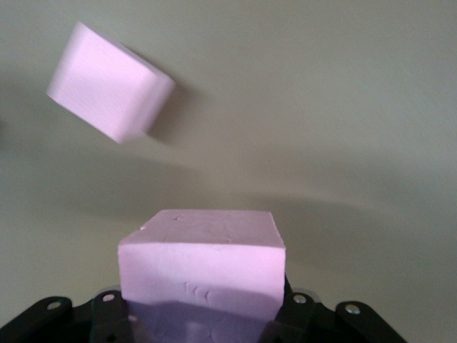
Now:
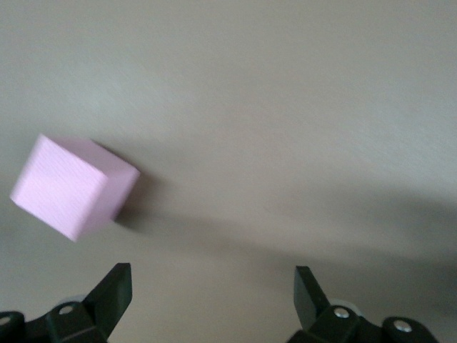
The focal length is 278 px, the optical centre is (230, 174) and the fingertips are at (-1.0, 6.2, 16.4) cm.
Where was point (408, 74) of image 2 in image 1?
out of view
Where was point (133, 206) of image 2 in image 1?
[165, 120]
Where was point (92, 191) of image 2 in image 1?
[139, 89]
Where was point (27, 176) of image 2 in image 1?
[66, 71]
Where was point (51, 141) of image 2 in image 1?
[93, 32]
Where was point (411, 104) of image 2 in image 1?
out of view
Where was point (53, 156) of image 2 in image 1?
[96, 49]
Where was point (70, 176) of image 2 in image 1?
[114, 72]
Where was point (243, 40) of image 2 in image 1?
out of view
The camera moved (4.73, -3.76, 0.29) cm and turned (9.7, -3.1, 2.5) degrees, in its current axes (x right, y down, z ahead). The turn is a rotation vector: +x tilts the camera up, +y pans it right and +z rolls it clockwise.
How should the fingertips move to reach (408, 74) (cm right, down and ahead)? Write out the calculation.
Same point in image 1: out of view, so can't triangulate
Estimated depth ≈ 24.0 cm
Right of the camera = (x − centre x) × depth / focal length = (408 − 230) × 24.0 / 278 = 15.4 cm
Down from the camera = (y − centre y) × depth / focal length = (74 − 174) × 24.0 / 278 = -8.6 cm
From the fingertips = (right, down, depth) − fingertips = (15.4, -8.6, 24.0) − (-1.0, 6.2, 16.4) = (16.4, -14.8, 7.6) cm
Between the fingers? no
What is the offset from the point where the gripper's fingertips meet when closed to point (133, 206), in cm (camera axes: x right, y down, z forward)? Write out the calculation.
Same point in image 1: (165, 120)
Lens distortion: small
With the camera's turn undone = (165, 120) rotated by (-9.7, 3.1, -2.5) degrees = (180, 171)
Disparity in x = 180 − 133 = 47 px
Pixels from centre = 180 − 230 = -50 px
Depth = (focal length × move right − pixels from centre × move ahead) / disparity = (278 × 4.73 − (-50) × 0.29) / 47 = (1314.94 − (-14.5)) / 47 = 1329.44 / 47 = 28.3 cm
Right of the camera = (x − centre x) × depth / focal length = (133 − 230) × 28.3 / 278 = -9.9 cm
Down from the camera = (y − centre y) × depth / focal length = (206 − 174) × 28.3 / 278 = 3.3 cm
From the fingertips = (right, down, depth) − fingertips = (-9.9, 3.3, 28.3) − (-1.0, 6.2, 16.4) = (-8.9, -2.9, 11.9) cm
Between the fingers? no
